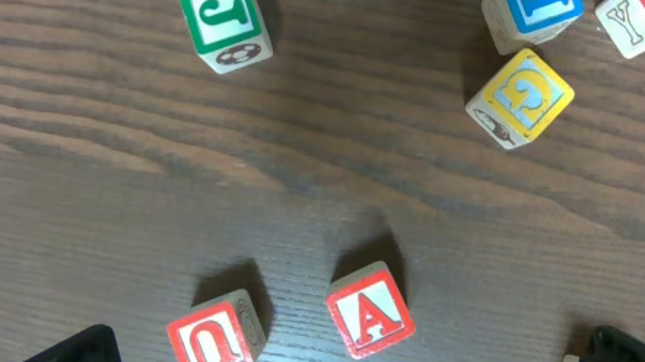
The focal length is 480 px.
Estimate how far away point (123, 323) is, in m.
0.23
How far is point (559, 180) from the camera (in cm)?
22.9
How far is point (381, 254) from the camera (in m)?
0.23
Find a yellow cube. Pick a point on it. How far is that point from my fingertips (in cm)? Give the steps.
Where the fingertips would meet: at (341, 353), depth: about 9.5 cm
Yellow cube: at (520, 95), depth: about 20.0 cm
Ahead = object depth - fingertip depth = 20.0 - 9.5 = 10.5 cm
Right of the fingertips: about 7.4 cm
Down from the fingertips: about -7.2 cm
Distance = sqrt(ahead^2 + right^2 + down^2) = sqrt(10.5^2 + 7.4^2 + (-7.2)^2) = 14.7 cm
